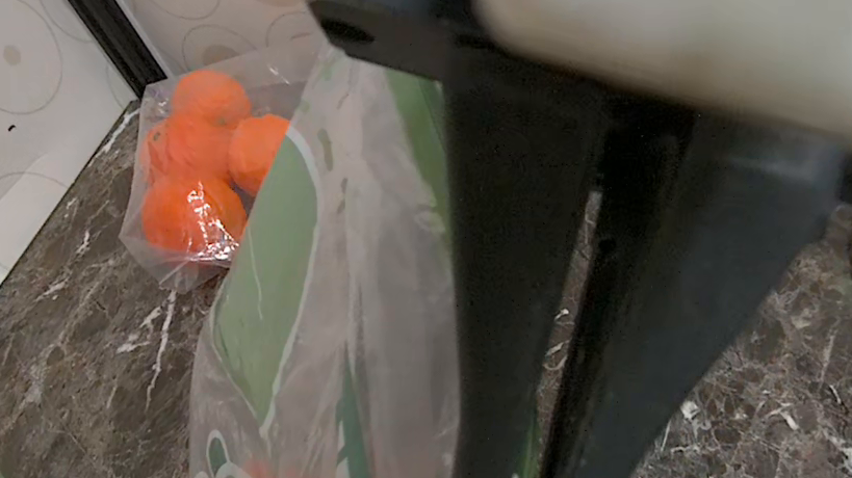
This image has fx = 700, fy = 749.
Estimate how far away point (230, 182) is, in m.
0.557
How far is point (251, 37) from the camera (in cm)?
75.9
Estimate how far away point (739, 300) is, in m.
0.093
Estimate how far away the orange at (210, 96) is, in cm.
58.0
